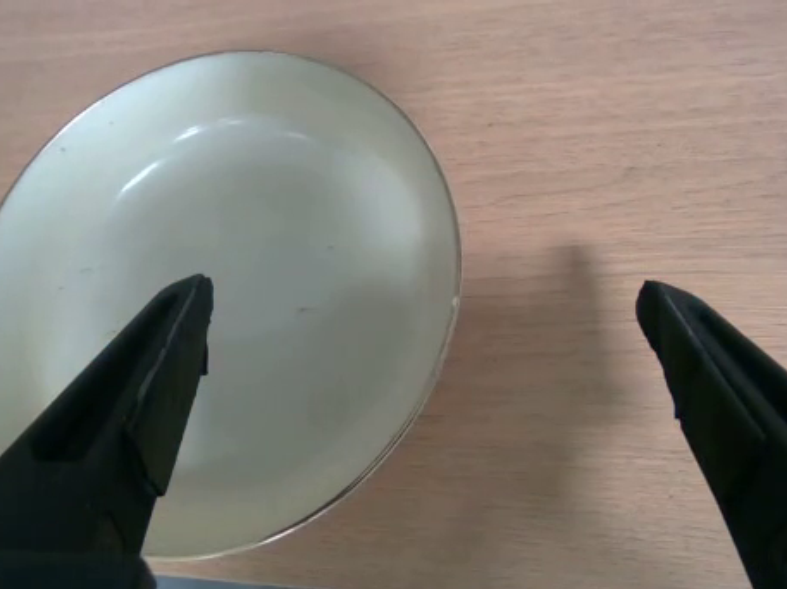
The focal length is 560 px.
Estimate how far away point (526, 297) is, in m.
0.168
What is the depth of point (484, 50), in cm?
20.6
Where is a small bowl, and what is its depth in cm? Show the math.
Location: (245, 173)
Endpoints: (23, 173), (413, 416)
Size in pixels = sqrt((413 - 23)^2 + (416 - 173)^2) = 460 px
True size: about 14.1 cm
Depth = focal length * true size / size in pixels = 560 * 14.1 / 460 = 17.2 cm
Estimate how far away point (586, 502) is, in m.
0.146
